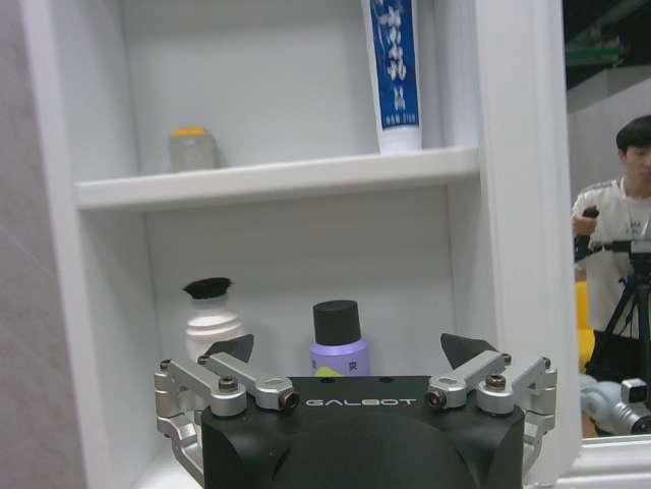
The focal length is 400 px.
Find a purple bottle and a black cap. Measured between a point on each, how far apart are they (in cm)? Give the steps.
Purple bottle: pixel (340, 350), depth ≈ 28.5 cm
Black cap: pixel (336, 316), depth ≈ 28.7 cm
Gap in the image plane ≈ 2.4 cm
Depth gap = 28.7 - 28.5 = 0.2 cm
Distance = √(gap in the image plane² + depth gap²) = √(2.4² + 0.2²) = 2.4 cm
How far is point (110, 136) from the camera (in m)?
0.305
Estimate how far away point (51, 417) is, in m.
0.377
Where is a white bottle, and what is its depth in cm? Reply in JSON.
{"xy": [216, 323], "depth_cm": 27.9}
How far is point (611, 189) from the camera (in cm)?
151.7
